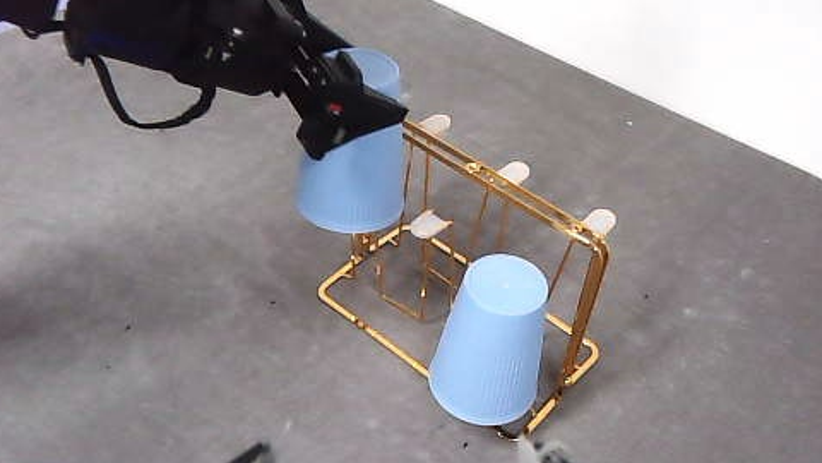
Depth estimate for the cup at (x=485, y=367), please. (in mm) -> 520 mm
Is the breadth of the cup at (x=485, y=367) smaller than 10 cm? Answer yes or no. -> yes
